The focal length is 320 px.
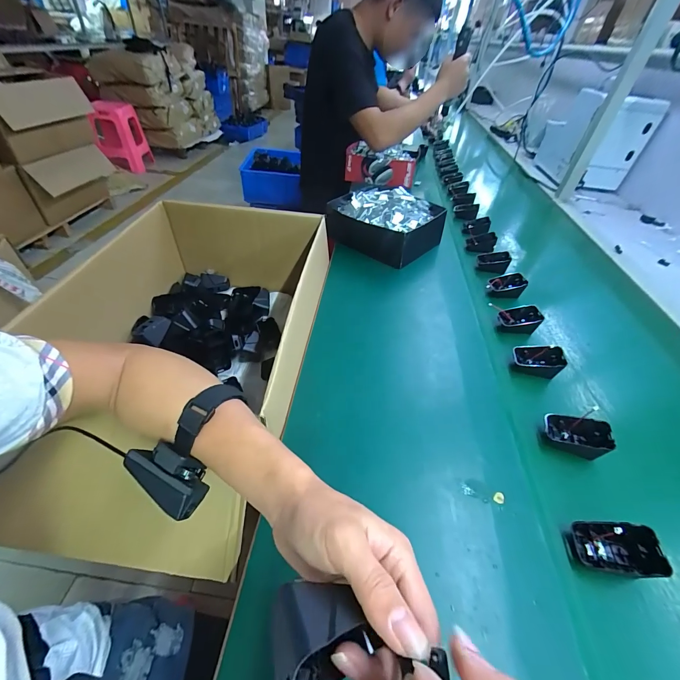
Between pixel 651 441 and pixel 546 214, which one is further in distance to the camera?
pixel 546 214

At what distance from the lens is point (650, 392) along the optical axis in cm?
82.3

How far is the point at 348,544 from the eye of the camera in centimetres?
17.8

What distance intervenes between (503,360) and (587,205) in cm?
97.7

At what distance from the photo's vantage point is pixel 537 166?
57.40 inches

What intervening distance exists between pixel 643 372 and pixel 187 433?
3.604 feet

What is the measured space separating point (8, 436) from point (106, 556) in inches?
8.55

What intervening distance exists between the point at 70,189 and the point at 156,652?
2472 millimetres

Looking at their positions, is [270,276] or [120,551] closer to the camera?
[120,551]

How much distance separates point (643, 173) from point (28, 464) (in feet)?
5.93

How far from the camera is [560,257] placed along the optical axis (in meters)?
1.21

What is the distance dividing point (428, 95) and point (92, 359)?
3.905ft

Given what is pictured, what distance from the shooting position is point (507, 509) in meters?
0.35

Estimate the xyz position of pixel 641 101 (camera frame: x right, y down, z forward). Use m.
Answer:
(0.982, -0.775, 1.038)

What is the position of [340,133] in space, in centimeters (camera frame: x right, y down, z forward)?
(0.1, -83.7, 129.1)

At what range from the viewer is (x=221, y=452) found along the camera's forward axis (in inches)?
10.11

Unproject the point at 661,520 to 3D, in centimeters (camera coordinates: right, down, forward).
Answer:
(69.9, 39.2, 69.3)

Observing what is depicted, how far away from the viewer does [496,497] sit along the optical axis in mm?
362

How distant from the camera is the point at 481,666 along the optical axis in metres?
0.14

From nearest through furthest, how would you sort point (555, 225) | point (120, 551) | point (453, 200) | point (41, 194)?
point (120, 551) → point (453, 200) → point (555, 225) → point (41, 194)

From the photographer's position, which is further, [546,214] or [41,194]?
[41,194]

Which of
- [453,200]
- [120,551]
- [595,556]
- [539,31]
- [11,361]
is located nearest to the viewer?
[11,361]

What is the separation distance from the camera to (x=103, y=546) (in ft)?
1.16
